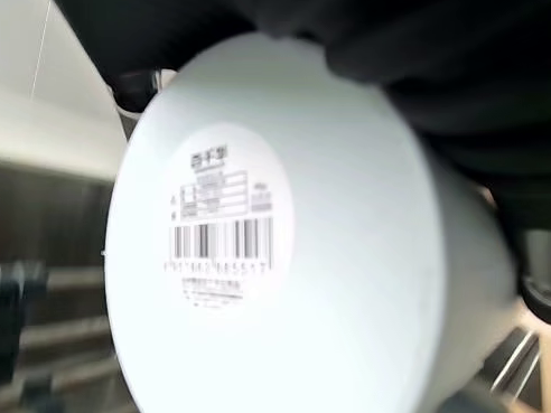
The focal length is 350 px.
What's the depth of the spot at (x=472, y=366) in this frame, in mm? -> Approx. 71 mm
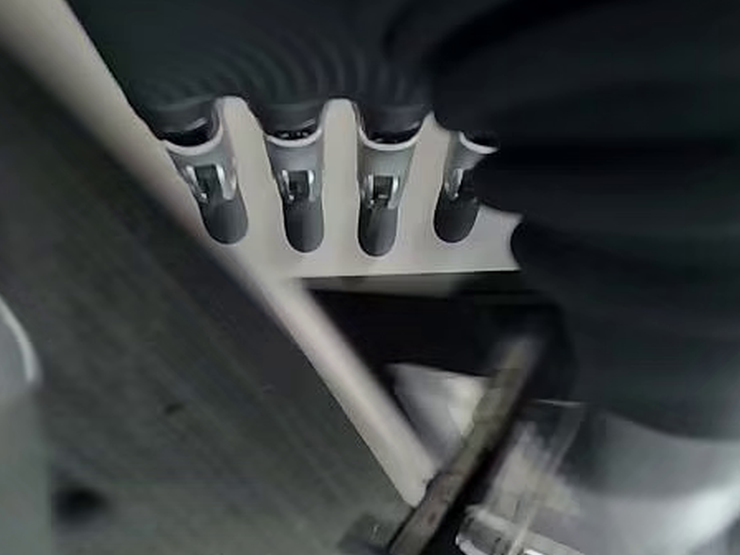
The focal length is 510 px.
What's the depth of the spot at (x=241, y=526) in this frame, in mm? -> Approx. 768 mm
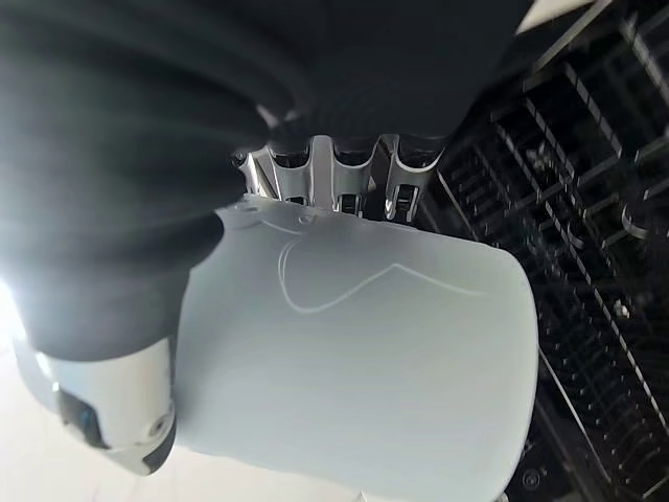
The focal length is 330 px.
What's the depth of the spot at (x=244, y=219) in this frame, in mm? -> Approx. 107 mm
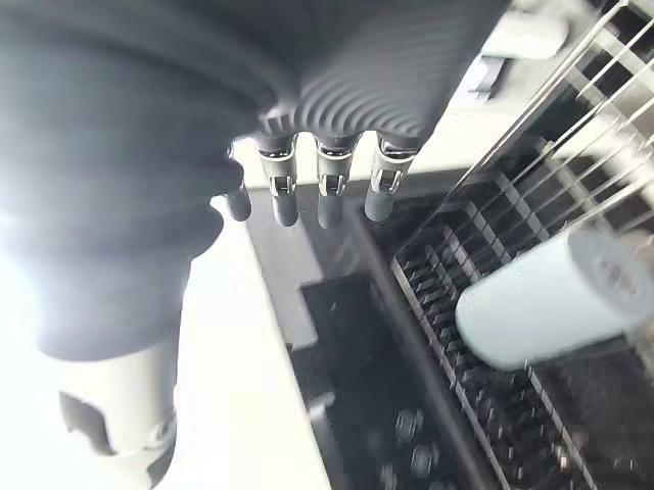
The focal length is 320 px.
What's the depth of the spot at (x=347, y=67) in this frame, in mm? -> Approx. 63 mm
